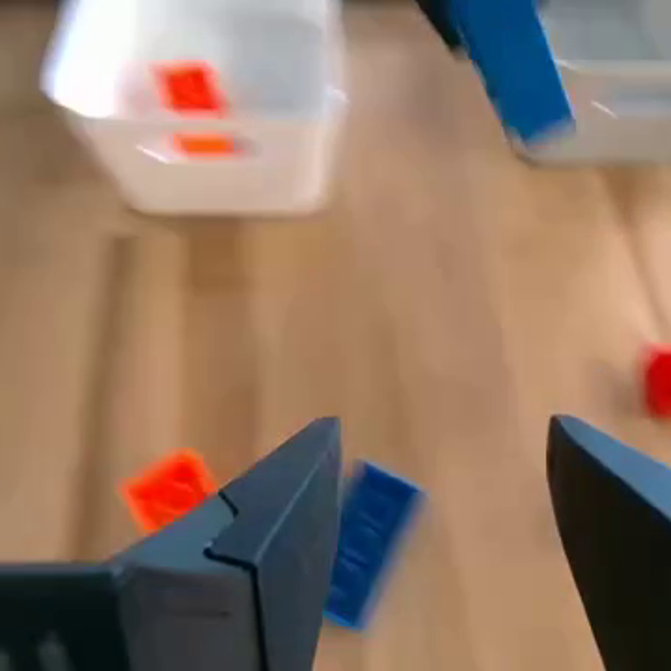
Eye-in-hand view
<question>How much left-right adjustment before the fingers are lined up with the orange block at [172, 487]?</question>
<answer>10.8 centimetres left</answer>
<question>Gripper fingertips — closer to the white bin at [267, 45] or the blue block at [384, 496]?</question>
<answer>the blue block</answer>
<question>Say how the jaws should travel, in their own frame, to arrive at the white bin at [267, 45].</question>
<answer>10.4 centimetres left / 10.0 centimetres up / 38.9 centimetres forward</answer>
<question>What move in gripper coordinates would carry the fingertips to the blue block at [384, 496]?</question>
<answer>1.5 centimetres left / 10.6 centimetres down / 13.0 centimetres forward</answer>
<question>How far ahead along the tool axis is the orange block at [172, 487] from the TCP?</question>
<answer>12.7 centimetres</answer>
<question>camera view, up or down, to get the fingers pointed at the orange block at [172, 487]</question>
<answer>down</answer>
